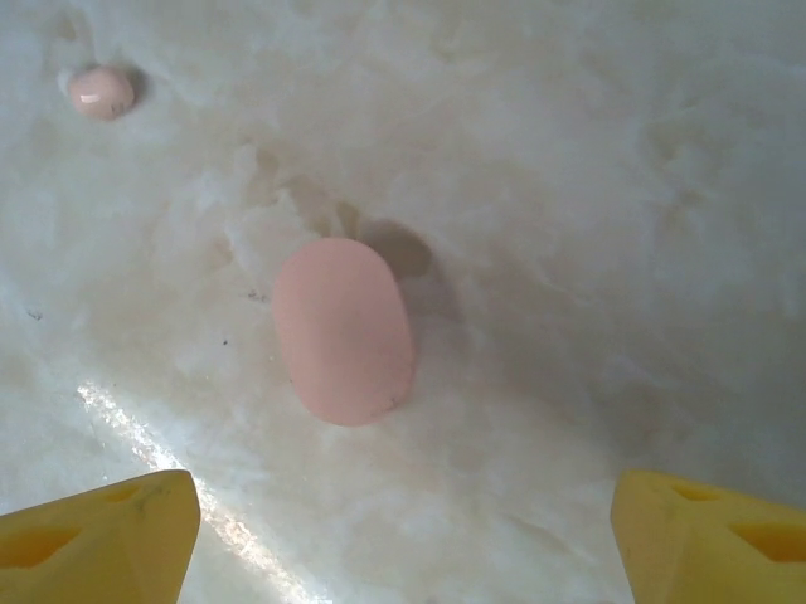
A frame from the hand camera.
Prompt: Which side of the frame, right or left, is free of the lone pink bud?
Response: right

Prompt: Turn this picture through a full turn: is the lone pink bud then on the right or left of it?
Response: left

